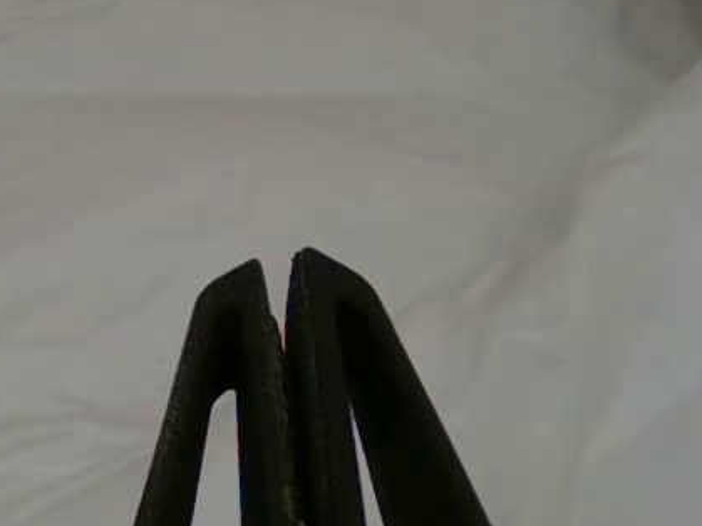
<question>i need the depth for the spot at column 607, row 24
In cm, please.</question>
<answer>~75.7 cm</answer>
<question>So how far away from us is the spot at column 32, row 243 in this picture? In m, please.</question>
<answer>~0.549 m</answer>
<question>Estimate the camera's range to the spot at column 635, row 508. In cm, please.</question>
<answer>~42.0 cm</answer>
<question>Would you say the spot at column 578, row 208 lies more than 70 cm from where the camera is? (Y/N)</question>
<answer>N</answer>
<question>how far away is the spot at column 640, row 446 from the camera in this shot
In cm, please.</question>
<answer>~43.7 cm</answer>
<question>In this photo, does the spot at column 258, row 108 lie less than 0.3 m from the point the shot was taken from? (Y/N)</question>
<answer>N</answer>
